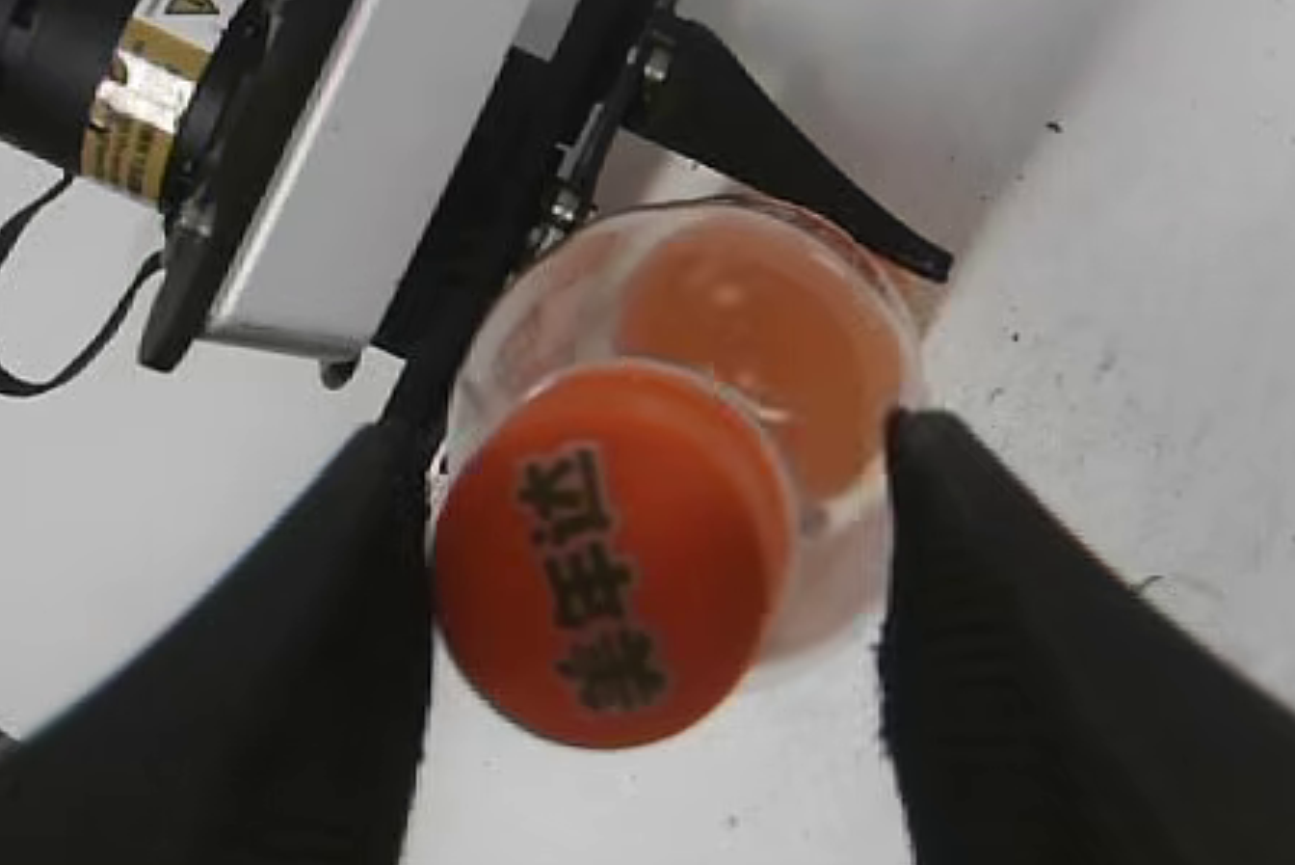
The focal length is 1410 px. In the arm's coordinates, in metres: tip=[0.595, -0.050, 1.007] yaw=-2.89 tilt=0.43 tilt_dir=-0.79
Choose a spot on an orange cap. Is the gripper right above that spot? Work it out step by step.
Orange cap: pixel (620, 522)
Spot straight below the gripper: (660, 532)
Error right in the picture: about -0.003 m
Error up in the picture: about 0.002 m
Picture right, in the arm's axes = (cos(yaw), sin(yaw)) = (cos(-2.89), sin(-2.89)) = (-0.969, -0.249)
Picture up, in the arm's axes = (-sin(yaw), cos(yaw)) = (0.249, -0.969)
Move = error right * picture right + error up * picture up = -0.003 * (-0.969, -0.249) + 0.002 * (0.249, -0.969) = (0.003, -0.001) m
Target = tip + move = (0.595, -0.050) + (0.003, -0.001) = (0.598, -0.051) m
Distance to move = sqrt(0.003^2 + (-0.001)^2) = 0.003 m
Lined up (within 0.02 m)? 0.003 < 0.02, so yes
